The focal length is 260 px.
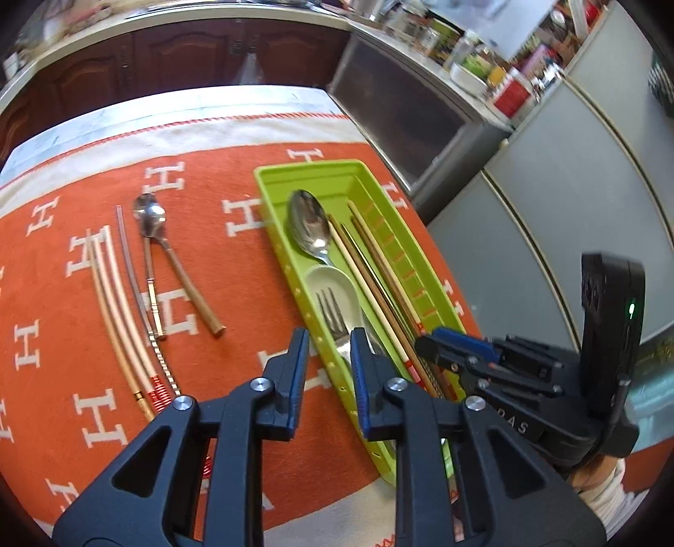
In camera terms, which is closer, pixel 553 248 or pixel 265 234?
pixel 265 234

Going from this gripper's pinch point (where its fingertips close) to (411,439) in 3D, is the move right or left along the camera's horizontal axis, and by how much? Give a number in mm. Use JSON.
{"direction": "right", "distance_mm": 21}

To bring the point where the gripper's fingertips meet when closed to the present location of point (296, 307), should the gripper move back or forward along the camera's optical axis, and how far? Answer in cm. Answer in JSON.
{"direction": "forward", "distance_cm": 9.1}

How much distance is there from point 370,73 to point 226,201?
0.832 metres

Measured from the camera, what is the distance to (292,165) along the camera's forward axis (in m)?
0.237

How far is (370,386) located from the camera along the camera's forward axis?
0.081 m

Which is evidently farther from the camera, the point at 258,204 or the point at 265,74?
the point at 265,74

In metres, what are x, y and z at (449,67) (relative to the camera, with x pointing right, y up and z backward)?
(0.419, 0.697, -0.638)

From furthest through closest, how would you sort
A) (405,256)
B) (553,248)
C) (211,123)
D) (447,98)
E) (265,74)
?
(265,74) > (447,98) > (553,248) > (211,123) > (405,256)

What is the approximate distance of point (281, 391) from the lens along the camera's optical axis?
7.8 cm

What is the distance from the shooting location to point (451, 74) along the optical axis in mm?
541

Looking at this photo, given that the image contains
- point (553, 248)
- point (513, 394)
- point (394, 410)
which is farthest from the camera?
point (553, 248)

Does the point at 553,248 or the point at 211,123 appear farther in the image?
the point at 553,248

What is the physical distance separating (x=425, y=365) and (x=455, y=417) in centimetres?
17.8

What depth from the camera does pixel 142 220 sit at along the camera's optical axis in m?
0.206

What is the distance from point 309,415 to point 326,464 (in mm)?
46

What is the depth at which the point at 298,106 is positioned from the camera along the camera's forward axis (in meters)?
0.389

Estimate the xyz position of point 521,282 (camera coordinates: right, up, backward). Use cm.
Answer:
(50.4, -4.2, -55.0)

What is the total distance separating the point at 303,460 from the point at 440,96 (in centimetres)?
80.3

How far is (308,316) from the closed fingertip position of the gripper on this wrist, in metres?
0.067

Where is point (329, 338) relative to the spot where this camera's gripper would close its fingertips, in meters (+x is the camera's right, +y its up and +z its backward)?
(0.000, -0.013, -0.038)

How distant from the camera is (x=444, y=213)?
0.727 meters

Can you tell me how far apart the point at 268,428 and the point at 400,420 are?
3.9 cm

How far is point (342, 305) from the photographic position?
22.3cm

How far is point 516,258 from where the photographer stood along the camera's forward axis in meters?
0.550

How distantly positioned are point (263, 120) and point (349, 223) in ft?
0.707

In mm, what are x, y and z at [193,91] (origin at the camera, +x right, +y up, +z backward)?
(-241, 310, -336)
